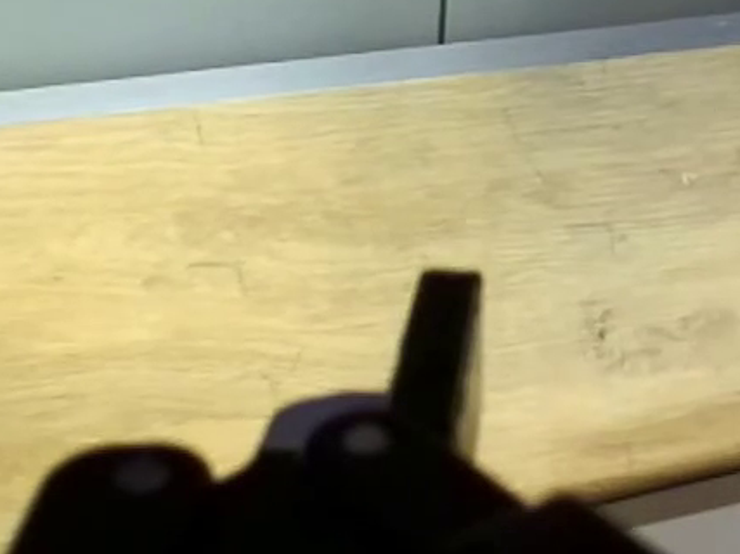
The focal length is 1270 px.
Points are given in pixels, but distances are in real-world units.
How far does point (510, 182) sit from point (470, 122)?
2.7 centimetres

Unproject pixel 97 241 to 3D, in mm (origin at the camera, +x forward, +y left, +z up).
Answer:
(462, 93, 13)

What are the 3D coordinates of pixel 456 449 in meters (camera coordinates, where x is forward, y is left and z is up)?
(0.118, -0.008, -0.016)

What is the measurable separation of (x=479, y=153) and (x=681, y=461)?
16.0 centimetres

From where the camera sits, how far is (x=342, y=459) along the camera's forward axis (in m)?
0.115

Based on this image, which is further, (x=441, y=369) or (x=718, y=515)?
(x=718, y=515)

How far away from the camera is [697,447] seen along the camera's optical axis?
497 millimetres

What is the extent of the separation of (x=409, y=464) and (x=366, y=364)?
0.370 metres

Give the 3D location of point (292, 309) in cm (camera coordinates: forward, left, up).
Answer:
(47.2, 2.7, -1.1)

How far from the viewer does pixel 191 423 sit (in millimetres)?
502

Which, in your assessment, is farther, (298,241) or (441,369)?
(298,241)

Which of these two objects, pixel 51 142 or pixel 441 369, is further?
pixel 51 142

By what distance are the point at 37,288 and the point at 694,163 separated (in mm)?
236

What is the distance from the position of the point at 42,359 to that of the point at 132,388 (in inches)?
1.32

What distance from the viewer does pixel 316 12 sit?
0.520 m

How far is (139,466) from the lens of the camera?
112 mm

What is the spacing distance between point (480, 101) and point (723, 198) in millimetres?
94

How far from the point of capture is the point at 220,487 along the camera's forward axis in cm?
11.9

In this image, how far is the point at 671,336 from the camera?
470 millimetres

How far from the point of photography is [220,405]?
19.58 inches

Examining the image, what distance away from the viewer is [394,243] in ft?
1.495
